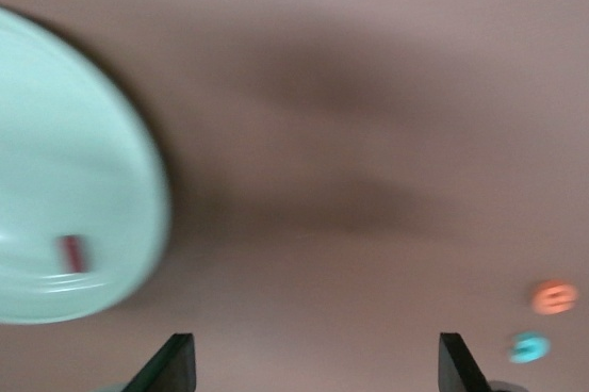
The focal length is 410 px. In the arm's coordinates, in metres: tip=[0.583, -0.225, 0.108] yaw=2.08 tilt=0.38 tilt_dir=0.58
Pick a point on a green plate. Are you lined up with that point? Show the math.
Green plate: pixel (64, 140)
Spot straight below the gripper: (322, 204)
Gap right in the image ~ -0.145 m
Gap up in the image ~ 0.051 m
Image right, in the arm's axes = (cos(yaw), sin(yaw)) = (cos(2.08), sin(2.08)) = (-0.487, 0.873)
Image up, in the arm's axes = (-sin(yaw), cos(yaw)) = (-0.873, -0.487)
Move = gap right * image right + gap up * image up = -0.145 * (-0.487, 0.873) + 0.051 * (-0.873, -0.487) = (0.026, -0.151) m
Target = tip + move = (0.583, -0.225) + (0.026, -0.151) = (0.609, -0.376) m
Length of the move = sqrt(0.026**2 + (-0.151)**2) = 0.153 m
Lined up (within 0.02 m)? 0.153 >= 0.02, so no
